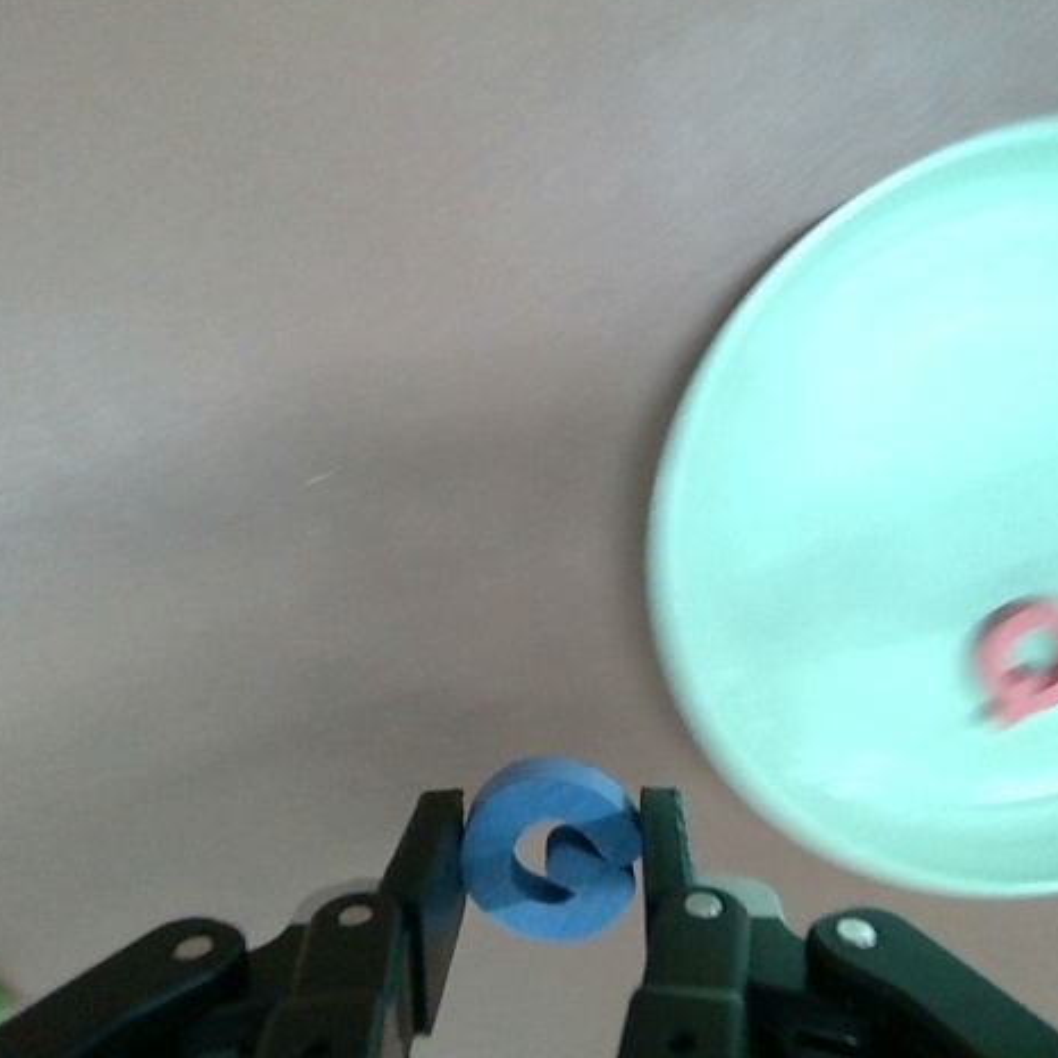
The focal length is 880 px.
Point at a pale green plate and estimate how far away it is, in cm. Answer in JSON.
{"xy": [897, 534], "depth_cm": 23.8}
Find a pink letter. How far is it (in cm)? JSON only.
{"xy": [1034, 657], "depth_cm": 24.3}
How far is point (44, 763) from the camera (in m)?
0.261
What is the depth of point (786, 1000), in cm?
10.5
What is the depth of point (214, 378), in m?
0.233
